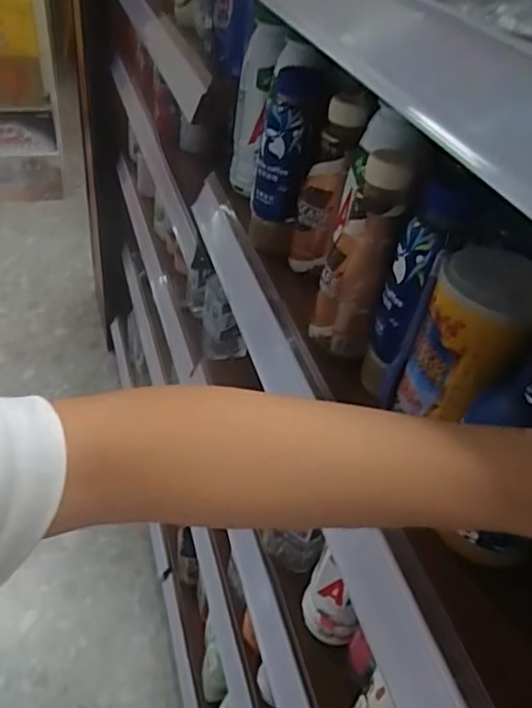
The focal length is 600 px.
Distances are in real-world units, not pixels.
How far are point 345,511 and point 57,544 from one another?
1.382 m

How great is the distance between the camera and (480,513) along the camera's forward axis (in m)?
0.226

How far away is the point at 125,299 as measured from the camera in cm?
188.6

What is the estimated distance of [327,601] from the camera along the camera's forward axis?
577 mm

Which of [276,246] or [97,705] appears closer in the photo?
[276,246]

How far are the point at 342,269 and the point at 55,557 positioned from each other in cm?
128.0

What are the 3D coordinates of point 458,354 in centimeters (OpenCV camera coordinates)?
(10.8, 0.0, 34.0)

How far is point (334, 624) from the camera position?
587 mm

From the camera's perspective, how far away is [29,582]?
138.2 cm

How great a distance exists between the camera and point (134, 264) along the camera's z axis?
1745mm

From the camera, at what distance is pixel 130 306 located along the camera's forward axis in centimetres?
180.5

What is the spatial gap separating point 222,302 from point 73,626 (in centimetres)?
91.8

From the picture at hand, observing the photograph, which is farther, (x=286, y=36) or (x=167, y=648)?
(x=167, y=648)

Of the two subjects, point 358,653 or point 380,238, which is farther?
point 358,653

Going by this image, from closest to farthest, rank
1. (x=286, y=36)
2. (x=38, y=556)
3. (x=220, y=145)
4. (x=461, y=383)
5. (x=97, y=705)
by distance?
1. (x=461, y=383)
2. (x=286, y=36)
3. (x=220, y=145)
4. (x=97, y=705)
5. (x=38, y=556)

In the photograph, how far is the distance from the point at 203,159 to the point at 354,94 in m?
0.663

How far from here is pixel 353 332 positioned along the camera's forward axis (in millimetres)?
462

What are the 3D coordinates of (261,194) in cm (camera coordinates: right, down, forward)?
(-0.4, -15.1, 55.7)

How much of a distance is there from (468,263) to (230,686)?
3.007ft

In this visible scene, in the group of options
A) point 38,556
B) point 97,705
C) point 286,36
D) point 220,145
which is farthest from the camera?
point 38,556

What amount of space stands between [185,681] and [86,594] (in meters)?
0.313

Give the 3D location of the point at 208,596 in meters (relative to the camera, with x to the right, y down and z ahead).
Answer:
(-0.105, 0.438, 1.098)

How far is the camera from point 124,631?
1.409 m
